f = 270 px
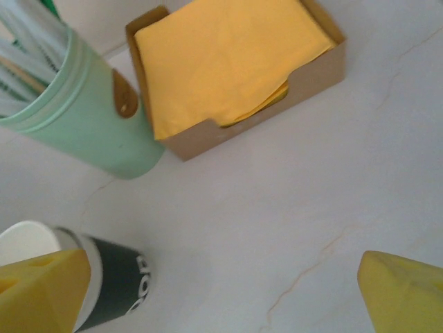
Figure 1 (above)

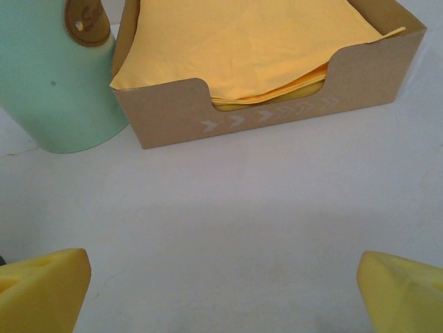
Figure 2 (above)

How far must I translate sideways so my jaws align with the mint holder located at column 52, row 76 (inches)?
left by 4.5
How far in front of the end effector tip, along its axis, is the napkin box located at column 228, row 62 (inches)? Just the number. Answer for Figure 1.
10.2
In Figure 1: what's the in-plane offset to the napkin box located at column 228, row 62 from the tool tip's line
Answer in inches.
right by 0.2 / up by 1.5
